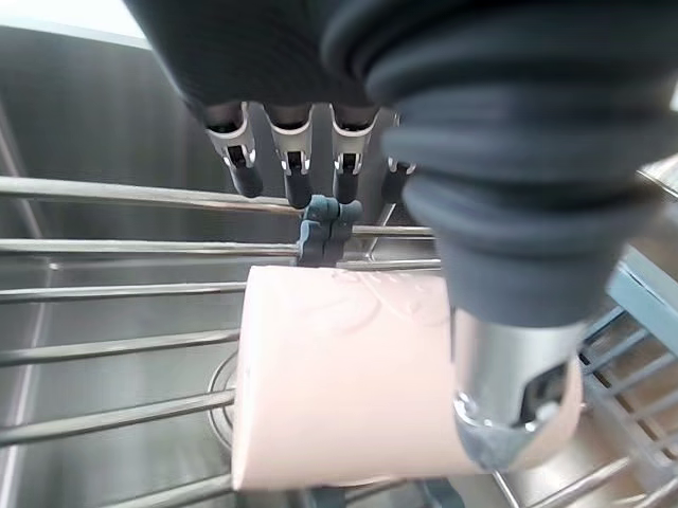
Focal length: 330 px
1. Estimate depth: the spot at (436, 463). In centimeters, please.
Estimated at 10.7 centimeters.
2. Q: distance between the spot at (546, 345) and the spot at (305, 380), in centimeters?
They're about 6.6 centimeters apart.
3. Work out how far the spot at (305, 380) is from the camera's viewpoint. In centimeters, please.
Depth: 10.1 centimeters.
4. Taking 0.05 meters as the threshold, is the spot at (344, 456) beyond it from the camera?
Yep.
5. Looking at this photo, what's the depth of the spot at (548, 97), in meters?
0.044 meters from the camera.
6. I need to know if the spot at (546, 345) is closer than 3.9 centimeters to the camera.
Nope.
